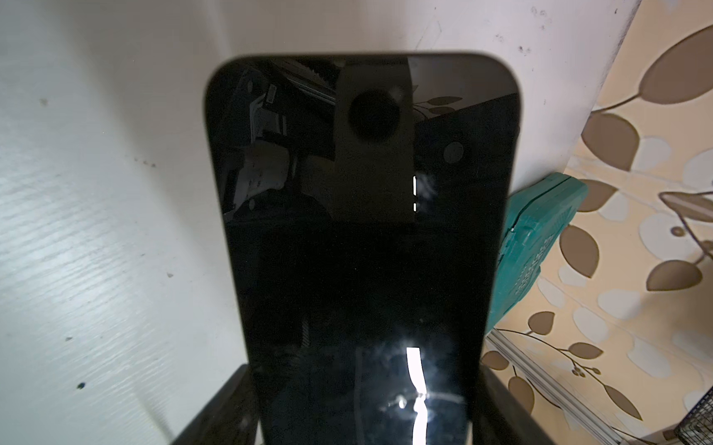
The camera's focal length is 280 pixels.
Q1. does the camera sit more than 200mm from the held phone at column 354, row 255
(Y/N)
A1. N

Q2. the depth at the spot at column 38, row 54 in mm?
A2. Close to 83mm.

Q3. How far does the spot at column 384, row 245 lie from the point of view of this shot in mm?
A3. Its depth is about 73mm.

Q4. How far is the spot at column 329, row 393 located from the held phone at column 354, row 255 in mm?
A4. The distance is about 47mm.

